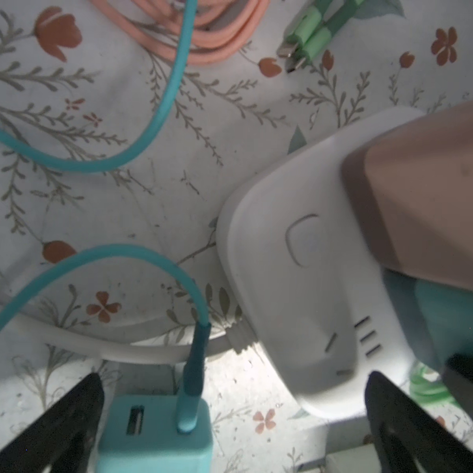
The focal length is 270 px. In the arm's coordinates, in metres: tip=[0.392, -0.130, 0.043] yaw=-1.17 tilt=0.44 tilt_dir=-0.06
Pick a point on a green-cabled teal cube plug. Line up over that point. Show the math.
Green-cabled teal cube plug: at (142, 444)
Spot straight below the gripper: (217, 349)
Offset right in the picture ≈ -0.030 m
Offset up in the picture ≈ -0.017 m
Picture right, in the arm's axes = (cos(yaw), sin(yaw)) = (cos(-1.17), sin(-1.17)) = (0.390, -0.921)
Picture up, in the arm's axes = (-sin(yaw), cos(yaw)) = (0.921, 0.390)
Move = offset right × picture right + offset up × picture up = -0.030 × (0.390, -0.921) + (-0.017) × (0.921, 0.390) = (-0.027, 0.021) m
Goal = tip + move = (0.392, -0.130) + (-0.027, 0.021) = (0.365, -0.109) m
Distance to move = √((-0.027)² + 0.021²) = 0.034 m
Lined up before the move (within 0.02 m)? 0.034 ≥ 0.02, so no
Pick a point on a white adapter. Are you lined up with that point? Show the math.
White adapter: at (302, 268)
Spot straight below the gripper: (217, 349)
Offset right in the picture ≈ 0.024 m
Offset up in the picture ≈ 0.040 m
Picture right, in the arm's axes = (cos(yaw), sin(yaw)) = (cos(-1.17), sin(-1.17)) = (0.390, -0.921)
Picture up, in the arm's axes = (-sin(yaw), cos(yaw)) = (0.921, 0.390)
Move = offset right × picture right + offset up × picture up = 0.024 × (0.390, -0.921) + 0.040 × (0.921, 0.390) = (0.046, -0.007) m
Goal = tip + move = (0.392, -0.130) + (0.046, -0.007) = (0.438, -0.137) m
Distance to move = √(0.046² + (-0.007)²) = 0.047 m
Lined up (within 0.02 m)? 0.047 ≥ 0.02, so no
